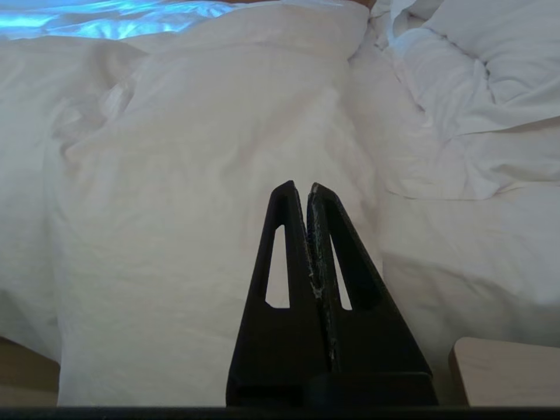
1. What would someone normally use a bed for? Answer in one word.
Sleeping
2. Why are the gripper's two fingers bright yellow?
They're black, not yellow.
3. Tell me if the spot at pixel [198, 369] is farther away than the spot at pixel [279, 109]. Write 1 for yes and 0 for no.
0
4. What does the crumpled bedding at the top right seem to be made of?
Soft woven fabric
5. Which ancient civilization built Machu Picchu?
Machu Picchu was built by the Inca civilization.
